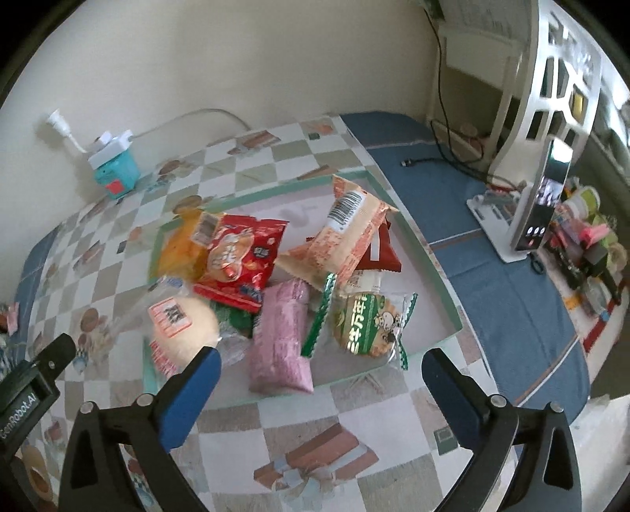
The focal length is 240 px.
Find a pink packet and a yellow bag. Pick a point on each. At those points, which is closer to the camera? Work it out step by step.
Pink packet: at (282, 335), depth ≈ 17.6 cm
Yellow bag: at (179, 247), depth ≈ 22.3 cm
Depths: 17.6 < 22.3
Answer: pink packet
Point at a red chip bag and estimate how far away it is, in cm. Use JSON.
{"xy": [240, 256], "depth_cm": 19.7}
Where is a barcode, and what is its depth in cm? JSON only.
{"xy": [346, 207], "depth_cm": 18.3}
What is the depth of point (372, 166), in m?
0.343
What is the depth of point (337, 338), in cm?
17.4
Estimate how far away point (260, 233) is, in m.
0.204
